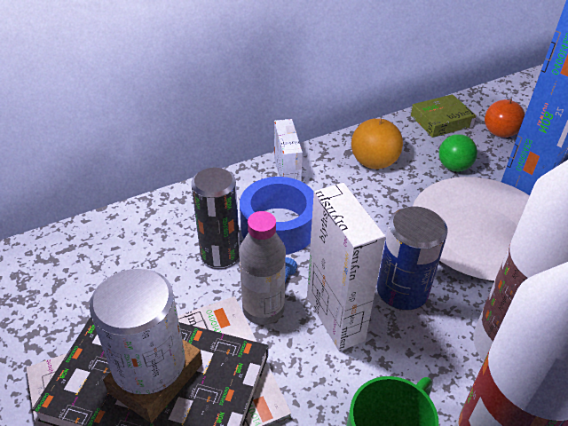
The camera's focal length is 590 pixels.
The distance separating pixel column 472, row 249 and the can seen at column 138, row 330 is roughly 484 millimetres.
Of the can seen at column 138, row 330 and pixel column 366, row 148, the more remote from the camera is pixel column 366, row 148.
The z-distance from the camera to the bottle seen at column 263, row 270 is 641 millimetres.
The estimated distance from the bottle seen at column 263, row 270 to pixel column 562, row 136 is 441 millimetres.
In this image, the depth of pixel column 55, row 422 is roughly 603 millimetres.
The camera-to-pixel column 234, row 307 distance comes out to 718 millimetres.
